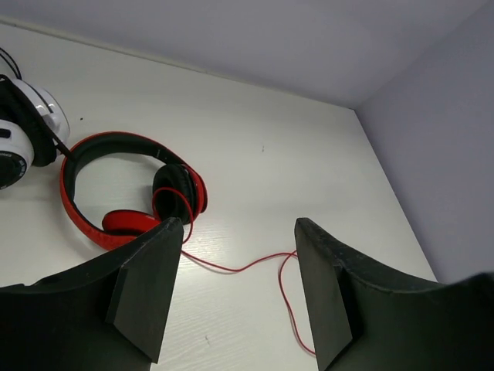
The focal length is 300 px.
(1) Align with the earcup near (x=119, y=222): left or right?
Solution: Left
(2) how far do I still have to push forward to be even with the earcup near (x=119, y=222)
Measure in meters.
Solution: Approximately 0.107 m
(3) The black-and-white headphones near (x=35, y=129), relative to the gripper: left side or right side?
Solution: Left
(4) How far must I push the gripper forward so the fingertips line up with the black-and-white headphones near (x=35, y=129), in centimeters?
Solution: Approximately 17.2 cm
